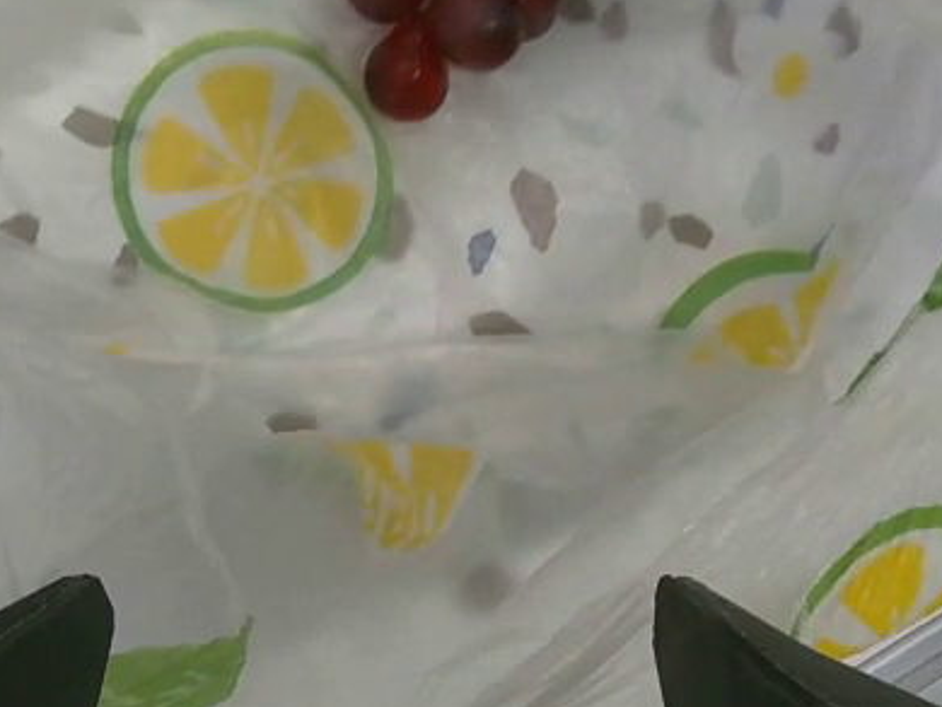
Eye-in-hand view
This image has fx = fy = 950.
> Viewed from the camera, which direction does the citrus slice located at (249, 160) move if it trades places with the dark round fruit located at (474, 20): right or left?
right
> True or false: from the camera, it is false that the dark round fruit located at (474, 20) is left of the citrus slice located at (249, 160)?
true
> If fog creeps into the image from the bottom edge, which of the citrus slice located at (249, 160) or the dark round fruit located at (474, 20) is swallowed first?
the citrus slice
